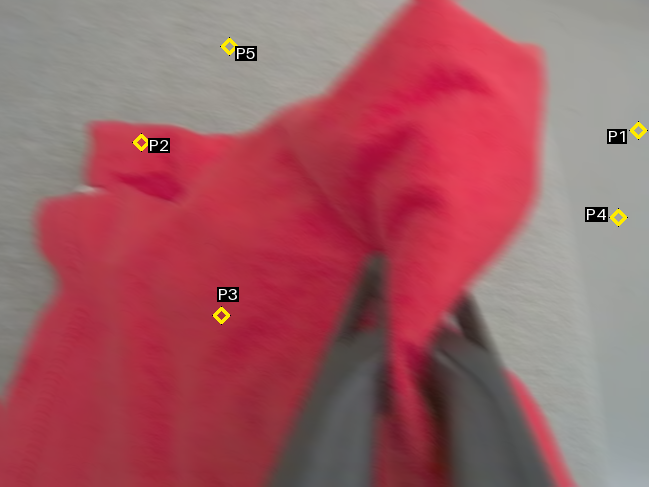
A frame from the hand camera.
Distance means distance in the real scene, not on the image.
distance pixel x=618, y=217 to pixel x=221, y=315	34.0 inches
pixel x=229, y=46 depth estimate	12.0 inches
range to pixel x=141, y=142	9.3 inches
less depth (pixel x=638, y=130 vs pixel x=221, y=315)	pixel x=221, y=315
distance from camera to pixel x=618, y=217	32.4 inches
